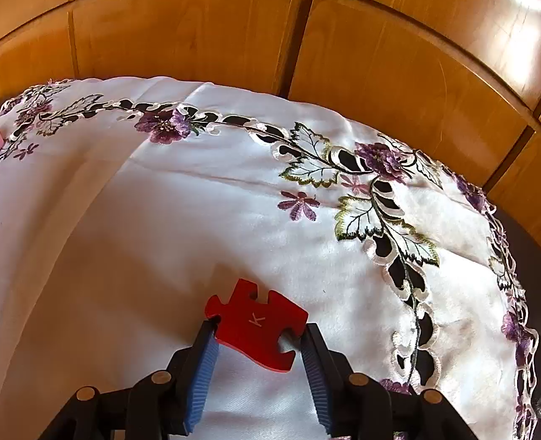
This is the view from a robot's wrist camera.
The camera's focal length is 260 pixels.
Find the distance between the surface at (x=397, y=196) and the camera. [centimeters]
21.1 centimeters
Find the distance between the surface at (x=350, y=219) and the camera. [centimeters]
17.8 centimeters
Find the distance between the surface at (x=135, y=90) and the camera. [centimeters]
25.7 centimeters
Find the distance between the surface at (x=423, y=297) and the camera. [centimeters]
14.9 centimeters
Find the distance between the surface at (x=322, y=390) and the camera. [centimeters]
7.2 centimeters
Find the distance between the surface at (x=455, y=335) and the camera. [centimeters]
13.4 centimeters
